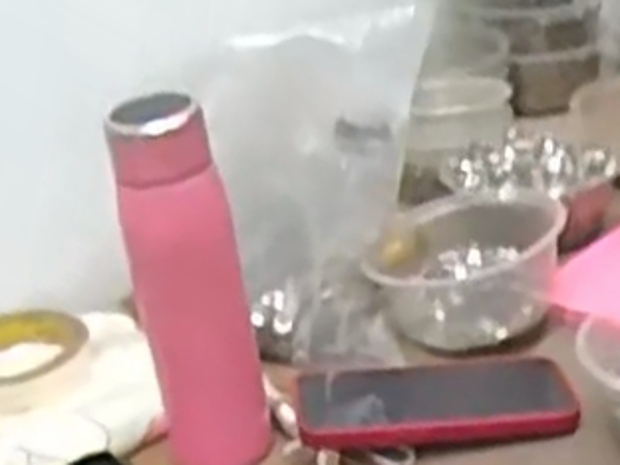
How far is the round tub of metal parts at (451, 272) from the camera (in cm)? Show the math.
Endpoints: (361, 268), (556, 268)
True span ≈ 13.3 cm
Span in pixels = 556 - 361 = 195 px
Focal length ≈ 1360 px
Depth = focal length · true span / span in pixels = 1360 · 13.3 / 195 = 92.8 cm
